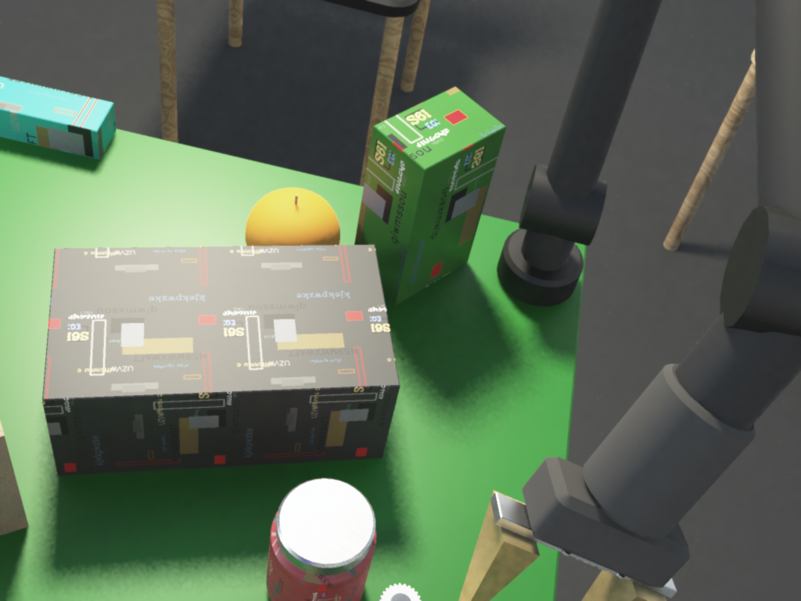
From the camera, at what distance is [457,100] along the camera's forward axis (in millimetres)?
854

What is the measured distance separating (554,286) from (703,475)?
44.3 centimetres

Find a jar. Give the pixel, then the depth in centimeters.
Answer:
[321, 543], 66.1 centimeters

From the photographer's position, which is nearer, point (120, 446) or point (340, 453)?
point (120, 446)

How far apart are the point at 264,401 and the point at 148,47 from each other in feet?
5.29

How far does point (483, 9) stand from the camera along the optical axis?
243.1cm

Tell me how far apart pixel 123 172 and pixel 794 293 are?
0.69m

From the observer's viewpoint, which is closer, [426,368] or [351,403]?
[351,403]

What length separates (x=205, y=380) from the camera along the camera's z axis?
72.1 centimetres

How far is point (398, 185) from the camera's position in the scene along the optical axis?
2.726 ft

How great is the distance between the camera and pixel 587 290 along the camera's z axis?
1901 millimetres

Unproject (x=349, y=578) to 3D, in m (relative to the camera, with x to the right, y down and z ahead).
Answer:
(-0.033, 0.179, 0.670)

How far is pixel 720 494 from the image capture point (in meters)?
1.66

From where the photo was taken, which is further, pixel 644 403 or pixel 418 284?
pixel 418 284

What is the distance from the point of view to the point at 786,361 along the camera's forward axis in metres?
0.46

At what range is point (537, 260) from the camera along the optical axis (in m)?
0.92

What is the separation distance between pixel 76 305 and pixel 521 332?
38.4 cm

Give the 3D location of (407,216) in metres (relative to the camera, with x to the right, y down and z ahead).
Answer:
(0.006, -0.068, 0.841)
